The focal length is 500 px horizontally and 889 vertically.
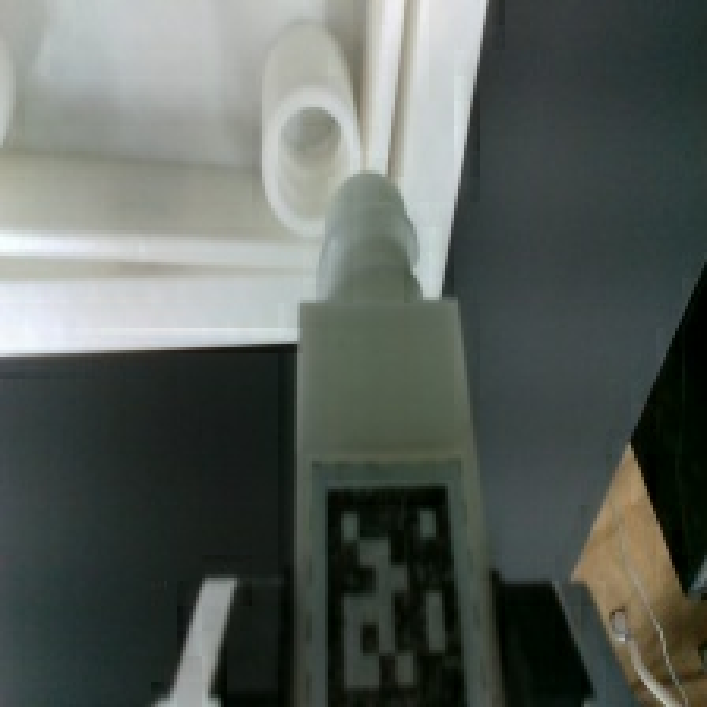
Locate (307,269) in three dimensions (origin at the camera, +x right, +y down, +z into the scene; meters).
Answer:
(-0.019, -0.016, 0.186)

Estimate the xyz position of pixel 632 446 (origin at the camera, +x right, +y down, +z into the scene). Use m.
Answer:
(0.642, 0.130, 1.172)

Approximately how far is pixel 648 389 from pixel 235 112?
243 mm

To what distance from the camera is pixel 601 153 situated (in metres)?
0.21

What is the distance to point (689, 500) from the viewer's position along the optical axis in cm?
104.5

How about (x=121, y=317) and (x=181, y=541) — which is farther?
(x=181, y=541)

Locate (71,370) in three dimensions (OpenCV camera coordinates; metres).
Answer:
(-0.130, 0.006, 0.226)

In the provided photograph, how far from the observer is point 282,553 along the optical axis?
12.15 inches

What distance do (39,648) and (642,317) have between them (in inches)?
14.70

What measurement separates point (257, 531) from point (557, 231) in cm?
18.8

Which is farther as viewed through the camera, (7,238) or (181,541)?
(181,541)

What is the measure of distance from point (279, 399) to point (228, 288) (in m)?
0.07

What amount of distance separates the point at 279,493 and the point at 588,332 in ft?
0.57

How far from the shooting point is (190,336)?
0.19m

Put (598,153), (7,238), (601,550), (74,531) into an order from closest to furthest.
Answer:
(7,238) → (598,153) → (74,531) → (601,550)

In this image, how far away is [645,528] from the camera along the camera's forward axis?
1575 mm

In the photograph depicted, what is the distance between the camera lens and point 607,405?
28.8 centimetres

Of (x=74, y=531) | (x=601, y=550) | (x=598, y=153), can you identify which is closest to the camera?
(x=598, y=153)

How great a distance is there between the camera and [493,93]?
196 millimetres

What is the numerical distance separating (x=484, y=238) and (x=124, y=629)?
0.26m

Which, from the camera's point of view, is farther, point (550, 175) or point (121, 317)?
point (550, 175)

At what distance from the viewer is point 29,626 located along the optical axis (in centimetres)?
30.6

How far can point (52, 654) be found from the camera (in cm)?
32.2
